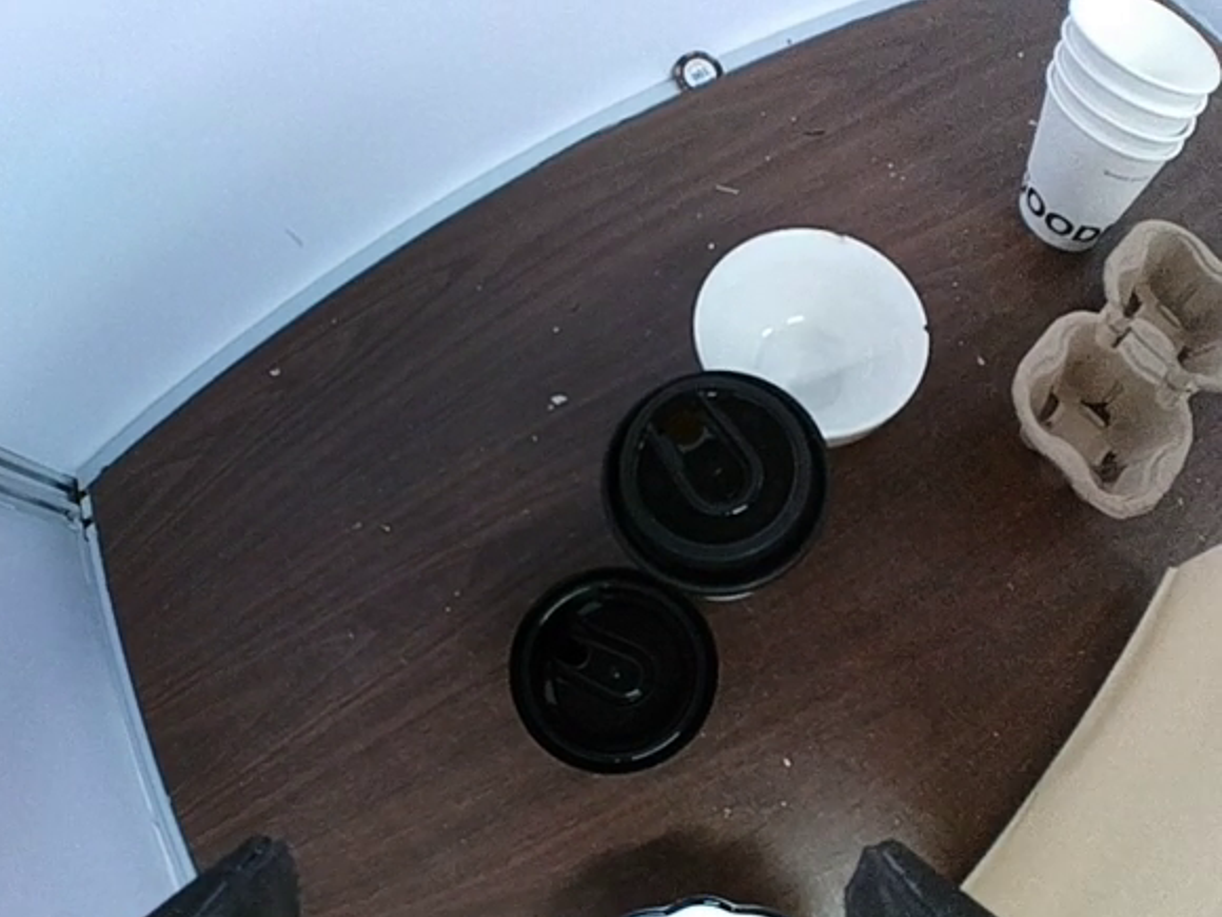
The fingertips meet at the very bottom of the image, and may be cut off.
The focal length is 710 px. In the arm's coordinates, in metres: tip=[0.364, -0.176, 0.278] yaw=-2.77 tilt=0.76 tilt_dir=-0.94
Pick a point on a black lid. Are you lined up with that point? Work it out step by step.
Black lid: pixel (616, 650)
Where the gripper would land if lowered vertically: (696, 780)
Offset right in the image ~ -0.031 m
Offset up in the image ~ 0.063 m
Image right, in the arm's axes = (cos(yaw), sin(yaw)) = (cos(-2.77), sin(-2.77)) = (-0.932, -0.363)
Image up, in the arm's axes = (-sin(yaw), cos(yaw)) = (0.363, -0.932)
Move = offset right * image right + offset up * image up = -0.031 * (-0.932, -0.363) + 0.063 * (0.363, -0.932) = (0.052, -0.047) m
New position = tip + move = (0.364, -0.176) + (0.052, -0.047) = (0.416, -0.223) m
Length of the move = sqrt(0.052**2 + (-0.047)**2) = 0.070 m
Lined up (within 0.02 m)? 0.070 >= 0.02, so no
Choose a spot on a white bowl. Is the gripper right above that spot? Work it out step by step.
White bowl: pixel (803, 310)
Where the gripper would land if lowered vertically: (696, 780)
Offset right in the image ~ 0.073 m
Offset up in the image ~ 0.242 m
Image right, in the arm's axes = (cos(yaw), sin(yaw)) = (cos(-2.77), sin(-2.77)) = (-0.932, -0.363)
Image up, in the arm's axes = (-sin(yaw), cos(yaw)) = (0.363, -0.932)
Move = offset right * image right + offset up * image up = 0.073 * (-0.932, -0.363) + 0.242 * (0.363, -0.932) = (0.020, -0.252) m
New position = tip + move = (0.364, -0.176) + (0.020, -0.252) = (0.384, -0.428) m
Length of the move = sqrt(0.020**2 + (-0.252)**2) = 0.253 m
Lined up (within 0.02 m)? 0.253 >= 0.02, so no
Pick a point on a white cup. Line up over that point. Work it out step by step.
White cup: pixel (1083, 176)
Where the gripper would land if lowered vertically: (696, 780)
Offset right in the image ~ 0.249 m
Offset up in the image ~ 0.298 m
Image right, in the arm's axes = (cos(yaw), sin(yaw)) = (cos(-2.77), sin(-2.77)) = (-0.932, -0.363)
Image up, in the arm's axes = (-sin(yaw), cos(yaw)) = (0.363, -0.932)
Move = offset right * image right + offset up * image up = 0.249 * (-0.932, -0.363) + 0.298 * (0.363, -0.932) = (-0.124, -0.368) m
New position = tip + move = (0.364, -0.176) + (-0.124, -0.368) = (0.240, -0.544) m
Length of the move = sqrt((-0.124)**2 + (-0.368)**2) = 0.388 m
Already lined up (within 0.02 m)? 0.388 >= 0.02, so no
